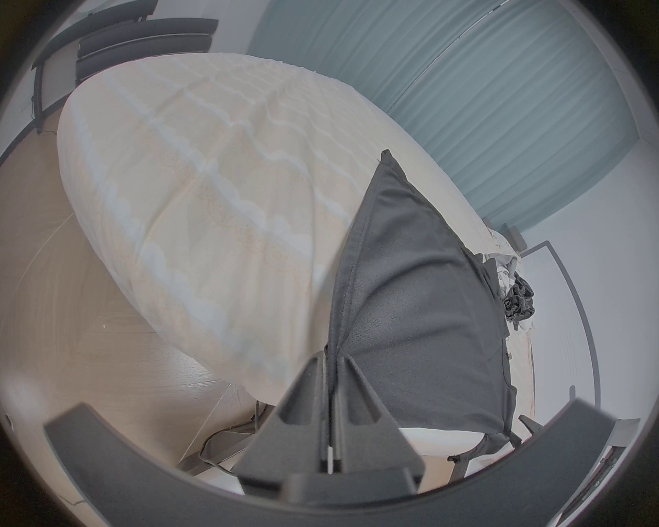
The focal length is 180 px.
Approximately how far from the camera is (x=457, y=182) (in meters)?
1.30

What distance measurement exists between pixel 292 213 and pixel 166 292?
11.2cm

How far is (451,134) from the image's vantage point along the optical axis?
1070 millimetres

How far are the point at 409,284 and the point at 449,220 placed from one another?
0.40 metres

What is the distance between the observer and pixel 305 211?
0.16 metres

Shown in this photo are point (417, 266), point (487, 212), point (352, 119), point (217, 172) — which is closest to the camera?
point (217, 172)

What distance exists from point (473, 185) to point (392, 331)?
72.85 inches

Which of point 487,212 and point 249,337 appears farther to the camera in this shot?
point 487,212

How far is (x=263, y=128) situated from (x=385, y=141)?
0.44 meters

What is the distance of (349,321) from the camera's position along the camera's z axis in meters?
0.12

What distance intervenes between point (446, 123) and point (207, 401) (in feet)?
6.79

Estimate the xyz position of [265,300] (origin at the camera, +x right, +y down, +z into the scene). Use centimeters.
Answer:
(-4.0, 2.4, 11.0)

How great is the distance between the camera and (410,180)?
392mm

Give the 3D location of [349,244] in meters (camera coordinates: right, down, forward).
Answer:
(0.020, -0.018, 0.161)

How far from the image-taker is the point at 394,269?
0.17 meters

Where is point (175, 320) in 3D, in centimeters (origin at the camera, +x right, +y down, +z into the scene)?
(-9.8, 3.7, 8.9)

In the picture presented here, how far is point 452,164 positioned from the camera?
1225 mm

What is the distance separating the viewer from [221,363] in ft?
0.32

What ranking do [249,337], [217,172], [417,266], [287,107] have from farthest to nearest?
[287,107] → [417,266] → [217,172] → [249,337]

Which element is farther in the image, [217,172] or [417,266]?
[417,266]

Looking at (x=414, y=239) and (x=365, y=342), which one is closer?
(x=365, y=342)

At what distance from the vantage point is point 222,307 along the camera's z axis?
0.316 feet

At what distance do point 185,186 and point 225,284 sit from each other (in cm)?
8.4
